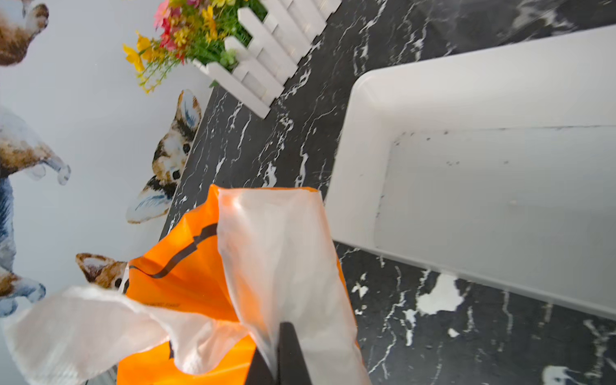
[request] Next, the distance between the surface at (344, 169) and the surface at (16, 222).
Options: 518 mm | 920 mm
[reply] 518 mm
[request] Measure how far the surface at (50, 238) and the surface at (502, 172) are from each other.
Options: 333 mm | 628 mm
[reply] 628 mm
[request] From this vantage point, how far off is the surface at (344, 169)?
Options: 228 mm | 372 mm
[reply] 228 mm
[request] Which is at less depth: the surface at (50, 238) or the surface at (403, 203)?
Options: the surface at (50, 238) | the surface at (403, 203)
[reply] the surface at (403, 203)
[request] Estimate the distance between the camera and the surface at (406, 123).
Options: 281 mm | 62 mm | 132 mm | 598 mm
[reply] 281 mm
[request] Estimate how far from the lens the surface at (16, 222) is.
Options: 541 mm | 385 mm
[reply] 385 mm
[request] Between the surface at (403, 203) and the surface at (289, 365), how far is it?
Options: 228 mm | 112 mm | 466 mm
[reply] 228 mm
[request] Give me the depth of the surface at (289, 365).
Options: 161 mm | 74 mm | 351 mm | 764 mm
[reply] 74 mm
